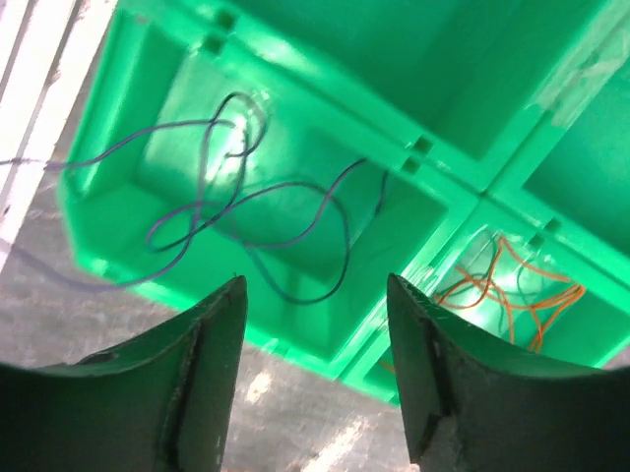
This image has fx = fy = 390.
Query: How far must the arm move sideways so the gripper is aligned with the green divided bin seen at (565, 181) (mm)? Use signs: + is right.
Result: 156
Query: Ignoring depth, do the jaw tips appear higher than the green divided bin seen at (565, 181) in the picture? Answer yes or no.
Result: no
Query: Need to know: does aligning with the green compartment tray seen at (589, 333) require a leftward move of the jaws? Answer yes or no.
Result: no
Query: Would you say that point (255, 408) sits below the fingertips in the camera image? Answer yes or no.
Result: yes
